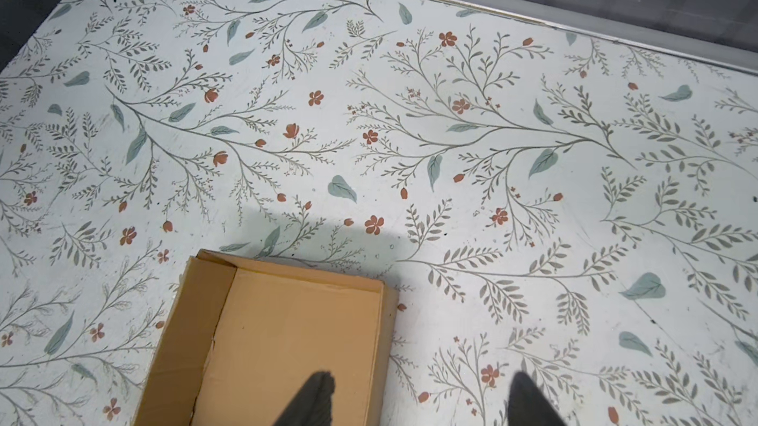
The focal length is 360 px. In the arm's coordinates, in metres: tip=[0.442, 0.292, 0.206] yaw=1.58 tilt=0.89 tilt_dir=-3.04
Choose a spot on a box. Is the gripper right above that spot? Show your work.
Box: pixel (264, 324)
Spot straight below the gripper: (446, 366)
Offset right in the image ~ -0.147 m
Offset up in the image ~ 0.030 m
Image right, in the arm's axes = (cos(yaw), sin(yaw)) = (cos(1.58), sin(1.58)) = (-0.009, 1.000)
Image up, in the arm's axes = (-sin(yaw), cos(yaw)) = (-1.000, -0.009)
Move = offset right * image right + offset up * image up = -0.147 * (-0.009, 1.000) + 0.030 * (-1.000, -0.009) = (-0.029, -0.147) m
Goal = tip + move = (0.442, 0.292) + (-0.029, -0.147) = (0.413, 0.145) m
Length of the move = sqrt((-0.029)**2 + (-0.147)**2) = 0.150 m
Lined up (within 0.02 m)? 0.150 >= 0.02, so no
